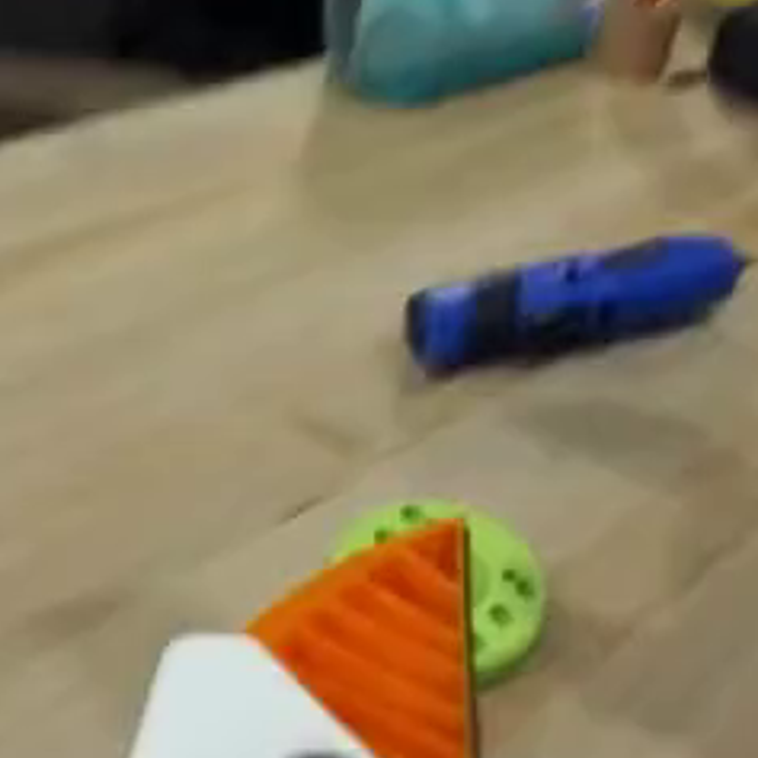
How wide is the blue screwdriver at x=535, y=308, for grasping purposes in cm?
Roughly 4.7 centimetres
